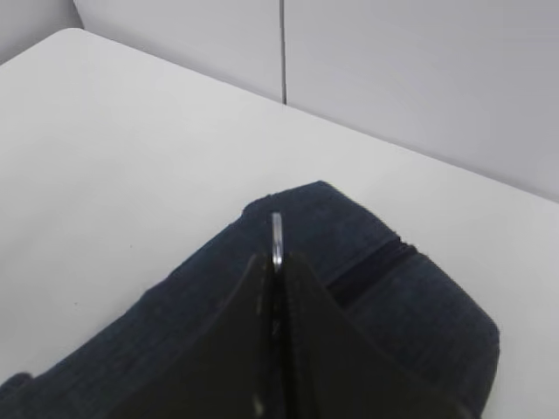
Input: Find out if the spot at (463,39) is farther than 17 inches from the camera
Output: no
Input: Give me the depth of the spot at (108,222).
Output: It's 15.9 inches away.
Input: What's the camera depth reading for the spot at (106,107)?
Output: That's 20.0 inches.
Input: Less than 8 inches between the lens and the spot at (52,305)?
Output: no
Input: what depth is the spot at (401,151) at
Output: It's 17.9 inches away.
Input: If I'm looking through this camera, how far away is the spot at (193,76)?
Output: About 21.5 inches from the camera.
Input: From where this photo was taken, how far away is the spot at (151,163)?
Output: Around 17.7 inches.
